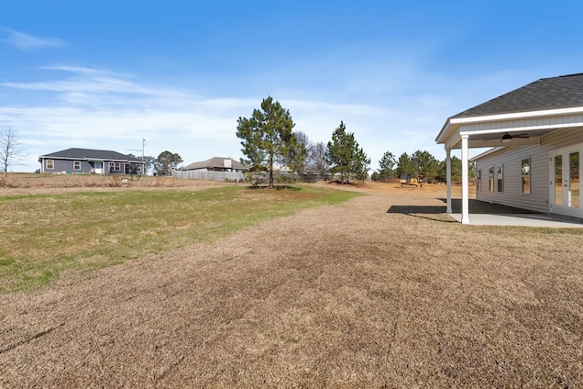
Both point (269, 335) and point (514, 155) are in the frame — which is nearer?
point (269, 335)

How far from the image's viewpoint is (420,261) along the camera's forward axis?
5287mm

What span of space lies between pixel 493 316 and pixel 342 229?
18.2 ft

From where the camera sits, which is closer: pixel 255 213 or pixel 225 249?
pixel 225 249

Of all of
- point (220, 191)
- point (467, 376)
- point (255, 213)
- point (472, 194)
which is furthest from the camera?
point (472, 194)

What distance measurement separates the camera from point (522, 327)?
2.90 m

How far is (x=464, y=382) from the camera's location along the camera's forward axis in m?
2.13

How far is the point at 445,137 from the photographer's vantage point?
1172 cm

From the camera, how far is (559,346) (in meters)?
2.54

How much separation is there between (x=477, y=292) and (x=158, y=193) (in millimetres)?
16558

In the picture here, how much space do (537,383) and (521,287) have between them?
88.3 inches

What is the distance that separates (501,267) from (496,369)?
3.17 metres

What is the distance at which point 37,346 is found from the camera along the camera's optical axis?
8.67 ft

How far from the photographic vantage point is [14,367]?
7.67 feet

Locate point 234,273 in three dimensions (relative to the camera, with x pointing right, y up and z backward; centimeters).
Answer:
(-91, -126, -472)

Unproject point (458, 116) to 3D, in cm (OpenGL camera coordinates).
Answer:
(512, 237, -911)

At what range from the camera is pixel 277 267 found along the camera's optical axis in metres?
5.03

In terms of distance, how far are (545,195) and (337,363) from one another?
1367cm

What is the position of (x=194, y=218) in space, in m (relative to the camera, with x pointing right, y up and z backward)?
(-3.50, -0.88, -10.76)

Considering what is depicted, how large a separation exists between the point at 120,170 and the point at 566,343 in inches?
1963

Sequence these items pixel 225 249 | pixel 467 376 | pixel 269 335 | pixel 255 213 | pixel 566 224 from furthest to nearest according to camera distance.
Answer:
pixel 255 213 → pixel 566 224 → pixel 225 249 → pixel 269 335 → pixel 467 376

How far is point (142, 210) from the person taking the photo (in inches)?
452

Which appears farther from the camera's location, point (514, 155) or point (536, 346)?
point (514, 155)
